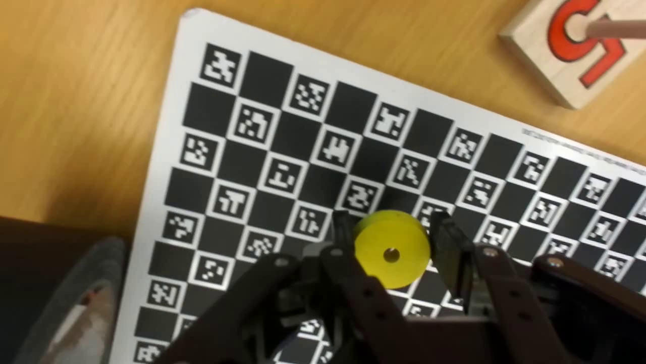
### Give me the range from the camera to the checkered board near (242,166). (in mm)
roughly 174 millimetres

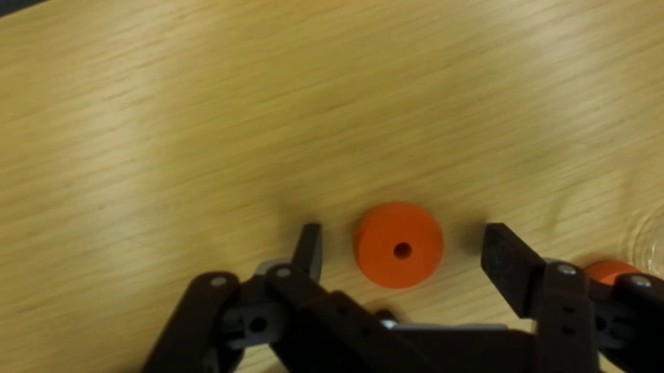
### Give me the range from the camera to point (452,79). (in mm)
roughly 150 millimetres

